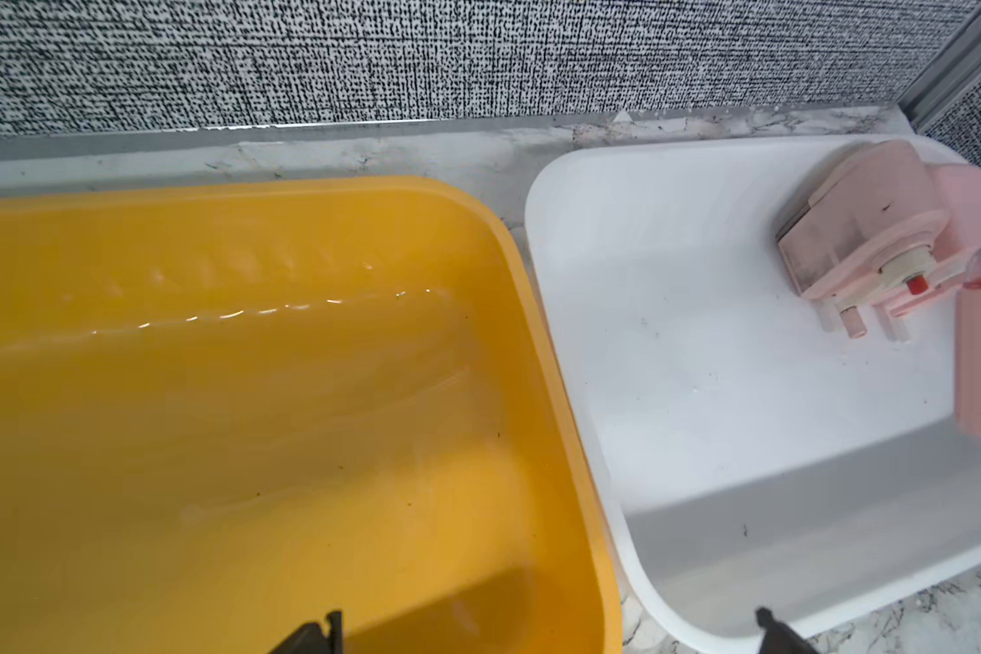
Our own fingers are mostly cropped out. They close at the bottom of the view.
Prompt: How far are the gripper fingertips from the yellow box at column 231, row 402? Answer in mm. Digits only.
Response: 210

